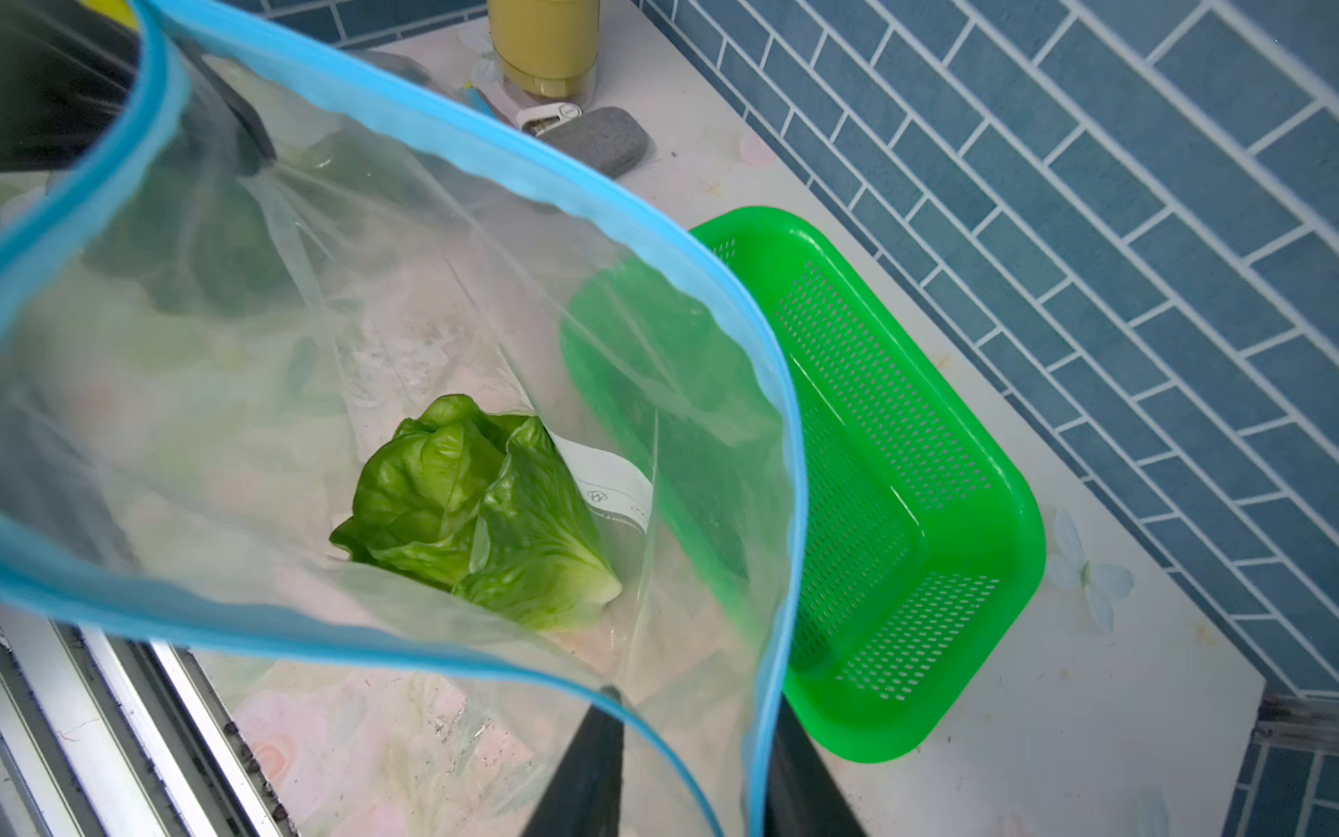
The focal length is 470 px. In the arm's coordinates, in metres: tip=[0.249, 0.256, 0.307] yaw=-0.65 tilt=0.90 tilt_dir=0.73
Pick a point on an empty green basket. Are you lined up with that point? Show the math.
Empty green basket: at (906, 508)
Where the gripper would land if lowered vertically: (588, 665)
Gap right in the image ~ 0.298 m
Gap up in the image ~ 0.132 m
Image right, in the arm's axes = (cos(yaw), sin(yaw)) = (cos(-0.65), sin(-0.65)) = (0.796, -0.605)
Image up, in the arm's axes = (-sin(yaw), cos(yaw)) = (0.605, 0.796)
Move = gap right * image right + gap up * image up = 0.298 * (0.796, -0.605) + 0.132 * (0.605, 0.796) = (0.317, -0.075) m
New position = tip + move = (0.249, 0.256) + (0.317, -0.075) = (0.566, 0.181) m
Distance to move = sqrt(0.317**2 + (-0.075)**2) = 0.326 m
Lined up (within 0.02 m)? 0.326 >= 0.02, so no
